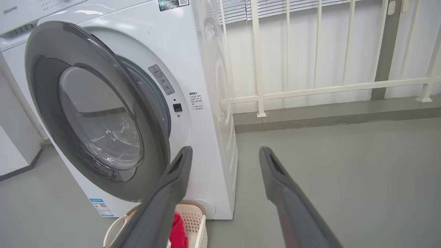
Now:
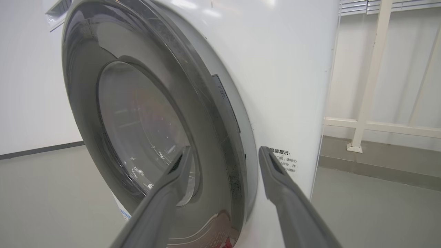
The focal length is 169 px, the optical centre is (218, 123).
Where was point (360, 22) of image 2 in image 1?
[244, 28]
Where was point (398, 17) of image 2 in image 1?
[266, 21]
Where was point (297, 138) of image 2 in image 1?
[194, 83]
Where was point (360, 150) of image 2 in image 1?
[264, 115]
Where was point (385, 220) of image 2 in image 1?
[283, 150]
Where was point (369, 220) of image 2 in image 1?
[274, 152]
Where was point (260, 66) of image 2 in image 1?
[171, 53]
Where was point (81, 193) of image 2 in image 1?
[32, 213]
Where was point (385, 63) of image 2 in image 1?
[265, 53]
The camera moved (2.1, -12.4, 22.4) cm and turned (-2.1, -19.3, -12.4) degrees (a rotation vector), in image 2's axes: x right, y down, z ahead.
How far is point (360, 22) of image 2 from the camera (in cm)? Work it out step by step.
Match in image 1: (244, 28)
Lens distortion: too large to triangulate
Estimated depth ≈ 72.0 cm
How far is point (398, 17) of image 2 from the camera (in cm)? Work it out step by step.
Match in image 1: (266, 21)
Lens distortion: too large to triangulate
Estimated depth ≈ 66.6 cm
